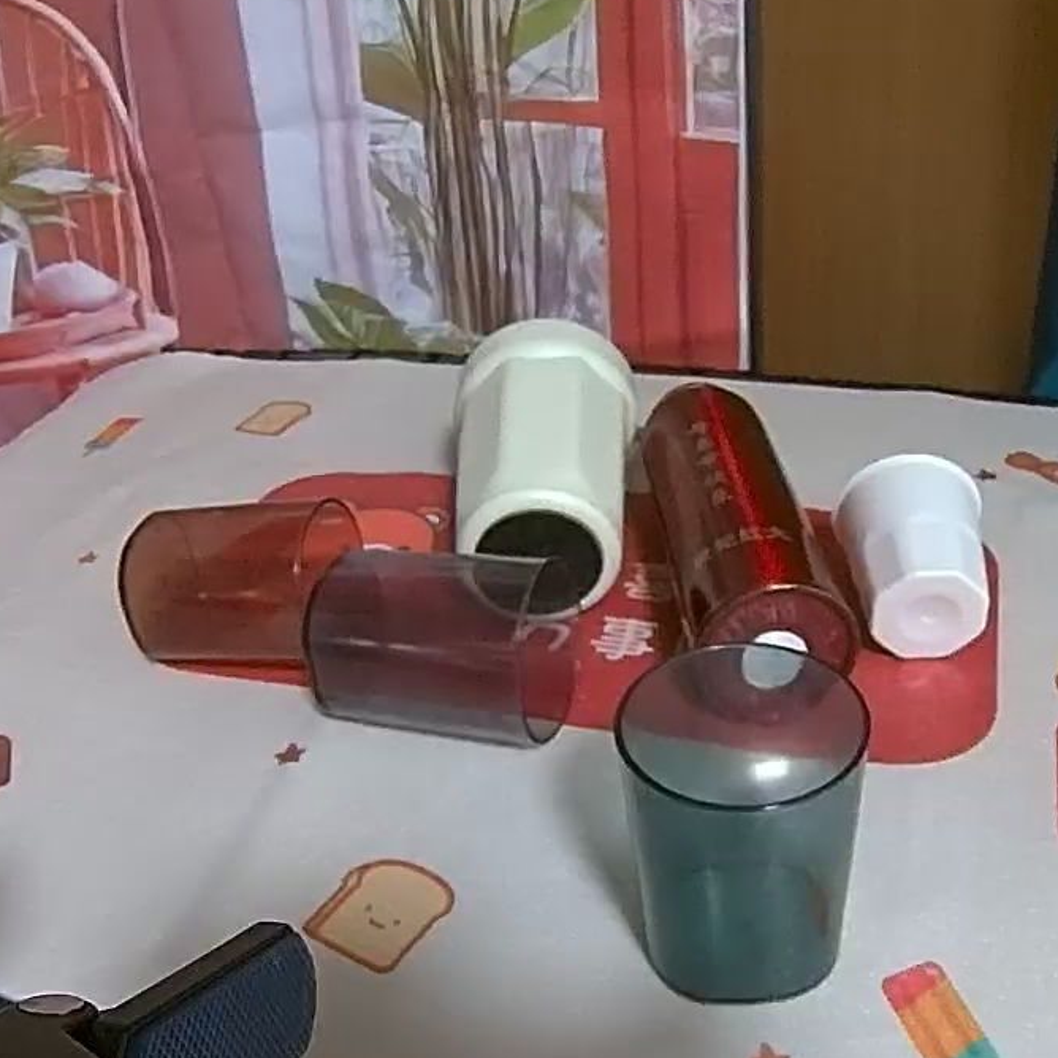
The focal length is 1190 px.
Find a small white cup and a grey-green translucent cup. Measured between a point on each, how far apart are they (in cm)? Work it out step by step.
Small white cup: at (909, 521), depth ~ 47.3 cm
Grey-green translucent cup: at (742, 749), depth ~ 30.7 cm
Offset across the image ~ 10.8 cm
Depth offset = 47.3 - 30.7 = 16.6 cm
Total distance = sqrt(offset across the image**2 + depth offset**2) = sqrt(10.8**2 + 16.6**2) = 19.8 cm
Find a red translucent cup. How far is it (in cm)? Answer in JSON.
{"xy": [222, 578], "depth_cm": 45.5}
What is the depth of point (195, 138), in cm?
84.4
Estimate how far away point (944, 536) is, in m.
0.47
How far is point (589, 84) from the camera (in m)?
0.82
